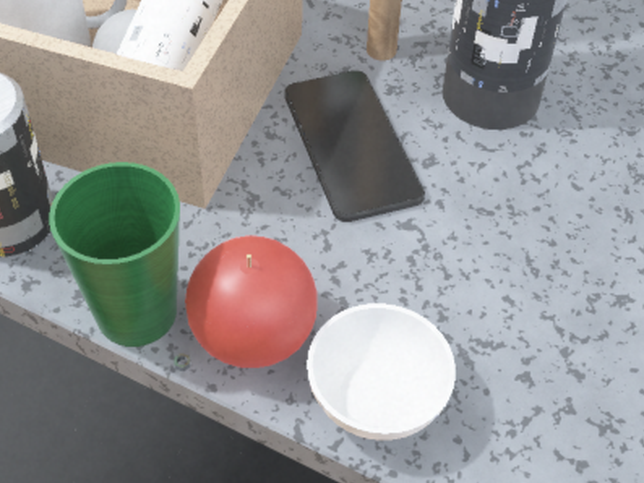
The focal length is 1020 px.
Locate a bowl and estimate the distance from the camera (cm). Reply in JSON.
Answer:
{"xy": [380, 371], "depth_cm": 64.5}

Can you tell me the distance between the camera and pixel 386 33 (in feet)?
2.622

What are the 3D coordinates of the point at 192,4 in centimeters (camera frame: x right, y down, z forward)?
(-9.1, -16.7, 70.3)

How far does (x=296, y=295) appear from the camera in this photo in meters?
0.606

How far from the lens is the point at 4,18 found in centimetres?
73.6

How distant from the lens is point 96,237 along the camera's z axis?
0.639 meters

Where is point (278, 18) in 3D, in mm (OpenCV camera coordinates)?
(-33, -169, 763)

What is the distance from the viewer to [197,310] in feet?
1.994

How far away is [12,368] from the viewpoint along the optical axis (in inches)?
61.49

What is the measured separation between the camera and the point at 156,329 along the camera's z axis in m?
0.647

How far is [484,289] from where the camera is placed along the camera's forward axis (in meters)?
0.690
